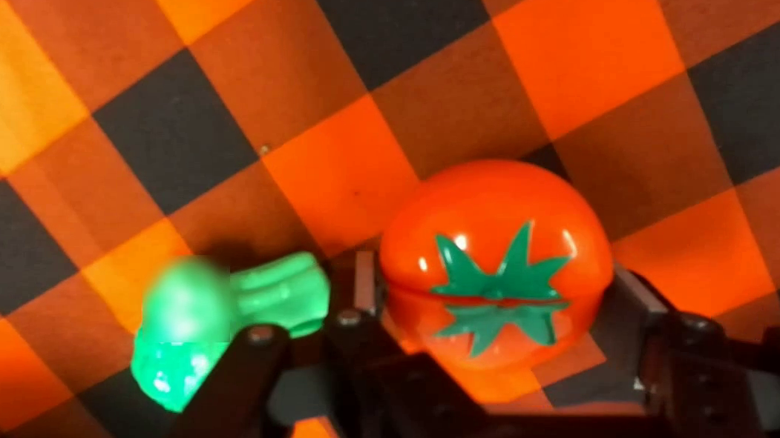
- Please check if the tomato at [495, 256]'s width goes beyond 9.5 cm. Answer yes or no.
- no
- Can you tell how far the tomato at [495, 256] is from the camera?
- roughly 5.5 in
